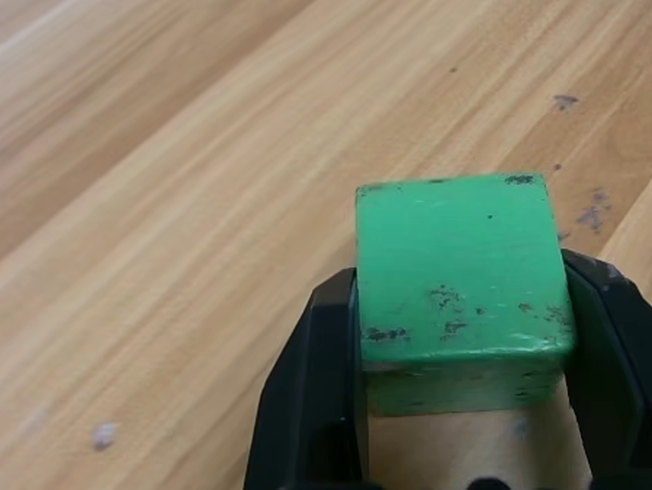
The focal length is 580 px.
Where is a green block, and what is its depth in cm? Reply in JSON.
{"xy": [466, 327], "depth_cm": 10.7}
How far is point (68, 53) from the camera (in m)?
0.204
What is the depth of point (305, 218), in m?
0.166
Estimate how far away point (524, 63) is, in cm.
19.6
